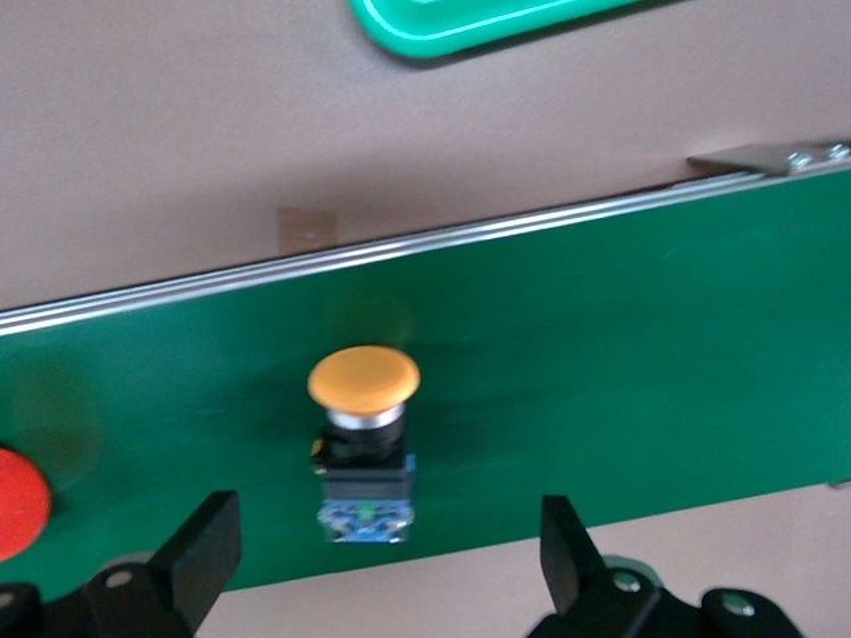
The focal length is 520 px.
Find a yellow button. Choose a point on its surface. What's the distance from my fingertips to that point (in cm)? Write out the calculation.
Where the fingertips would meet: pixel (395, 508), depth ≈ 16.4 cm
Yellow button: pixel (364, 379), depth ≈ 19.0 cm
Ahead = object depth − fingertip depth = 19.0 − 16.4 = 2.6 cm
Right of the fingertips ≈ -1.3 cm
Down from the fingertips ≈ -3.8 cm
Straight-line distance = √(ahead² + right² + down²) = √(2.6² + (-1.3)² + (-3.8)²) = 4.8 cm
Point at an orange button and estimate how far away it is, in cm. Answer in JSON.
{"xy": [24, 492], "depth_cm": 21.2}
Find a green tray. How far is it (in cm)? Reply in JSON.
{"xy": [415, 27], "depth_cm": 20.3}
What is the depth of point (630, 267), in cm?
19.5
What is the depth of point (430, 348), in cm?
20.3
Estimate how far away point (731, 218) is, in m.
0.19
